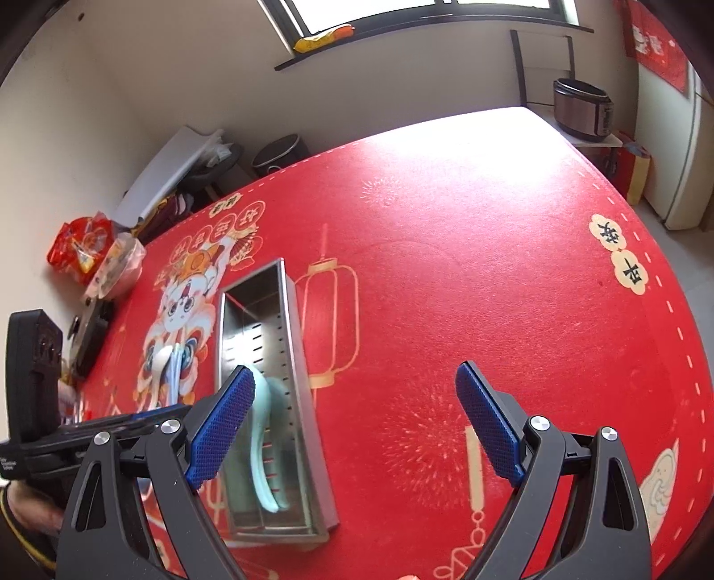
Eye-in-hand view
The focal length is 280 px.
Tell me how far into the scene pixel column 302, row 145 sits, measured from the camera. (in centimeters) 105.1cm
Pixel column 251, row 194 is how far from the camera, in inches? 21.3in
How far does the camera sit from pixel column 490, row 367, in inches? 7.9in
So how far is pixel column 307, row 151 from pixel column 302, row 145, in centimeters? 4.3cm
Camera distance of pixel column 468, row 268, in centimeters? 25.9cm
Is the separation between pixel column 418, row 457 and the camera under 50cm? yes
